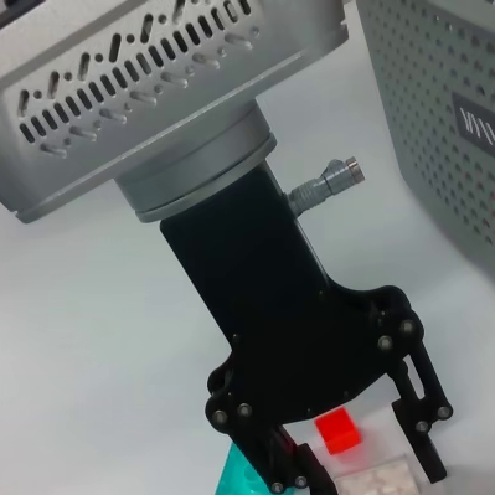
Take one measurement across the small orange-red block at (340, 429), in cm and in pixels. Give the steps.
Actual size ≈ 1.6 cm
Edges: (322, 439), (354, 423)
Apparent size = √((354 - 322)² + (439 - 423)²) = 36 px
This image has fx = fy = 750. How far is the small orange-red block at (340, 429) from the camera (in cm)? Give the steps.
Depth = focal length × actual size / apparent size = 750 × 1.6 / 36 = 33.3 cm
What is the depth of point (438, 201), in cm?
39.4
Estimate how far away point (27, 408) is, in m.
0.438
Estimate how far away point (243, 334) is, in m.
0.253
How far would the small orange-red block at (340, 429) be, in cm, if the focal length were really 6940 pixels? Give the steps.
Depth = focal length × actual size / apparent size = 6940 × 1.6 / 36 = 308.4 cm
